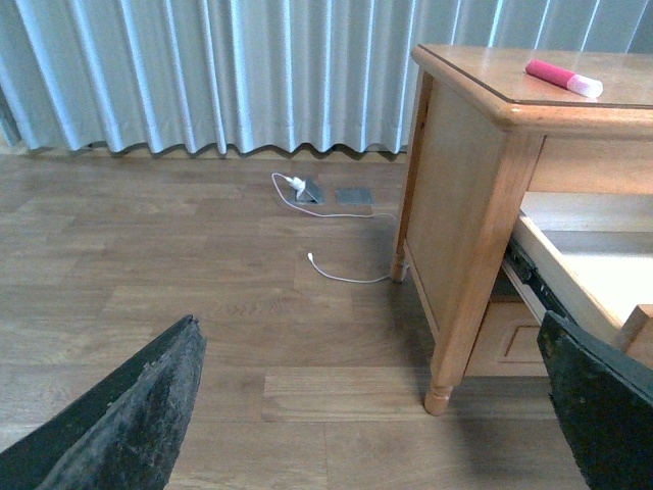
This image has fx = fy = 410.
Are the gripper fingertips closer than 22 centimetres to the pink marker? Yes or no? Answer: No
